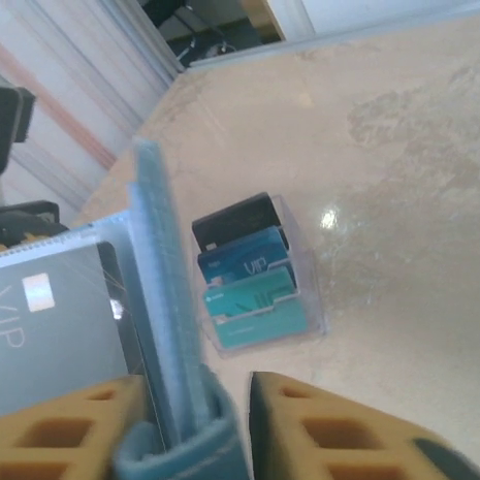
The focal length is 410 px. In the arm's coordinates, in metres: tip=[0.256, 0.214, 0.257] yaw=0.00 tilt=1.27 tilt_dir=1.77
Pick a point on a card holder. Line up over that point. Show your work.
Card holder: pixel (270, 307)
Spot straight below the gripper: below the image
Gap right in the image ≈ -0.059 m
Gap up in the image ≈ 0.158 m
Image right, in the arm's axes = (cos(yaw), sin(yaw)) = (cos(0.00), sin(0.00)) = (1.000, 0.000)
Image up, in the arm's axes = (-sin(yaw), cos(yaw)) = (0.000, 1.000)
Move = gap right * image right + gap up * image up = -0.059 * (1.000, 0.000) + 0.158 * (0.000, 1.000) = (-0.059, 0.158) m
Target = tip + move = (0.256, 0.214) + (-0.059, 0.158) = (0.197, 0.372) m
Length of the move = sqrt((-0.059)^2 + 0.158^2) = 0.169 m
Lined up already (within 0.02 m)? 0.169 >= 0.02, so no
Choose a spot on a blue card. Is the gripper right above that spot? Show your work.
Blue card: pixel (258, 252)
Spot straight below the gripper: below the image
Gap right in the image ≈ -0.057 m
Gap up in the image ≈ 0.208 m
Image right, in the arm's axes = (cos(yaw), sin(yaw)) = (cos(0.00), sin(0.00)) = (1.000, 0.000)
Image up, in the arm's axes = (-sin(yaw), cos(yaw)) = (0.000, 1.000)
Move = gap right * image right + gap up * image up = -0.057 * (1.000, 0.000) + 0.208 * (0.000, 1.000) = (-0.057, 0.208) m
Target = tip + move = (0.256, 0.214) + (-0.057, 0.208) = (0.199, 0.422) m
Length of the move = sqrt((-0.057)^2 + 0.208^2) = 0.216 m
Lined up (within 0.02 m)? 0.216 >= 0.02, so no
